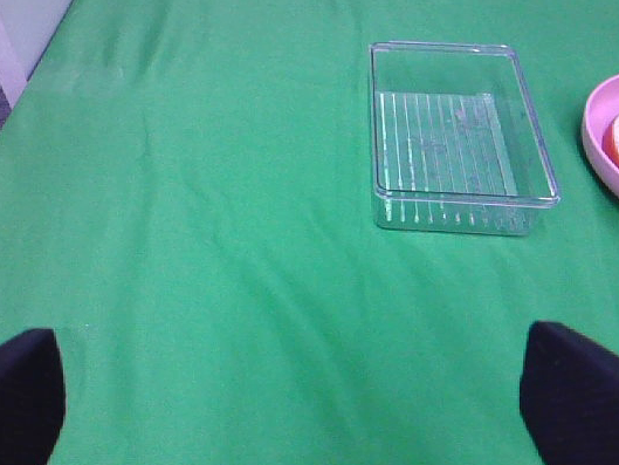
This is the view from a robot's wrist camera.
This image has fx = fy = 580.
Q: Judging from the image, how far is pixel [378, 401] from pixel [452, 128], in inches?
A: 10.8 inches
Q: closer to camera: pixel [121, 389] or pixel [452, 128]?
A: Pixel [121, 389]
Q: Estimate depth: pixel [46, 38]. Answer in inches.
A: 23.3 inches
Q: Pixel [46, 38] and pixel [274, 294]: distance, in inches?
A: 15.4 inches
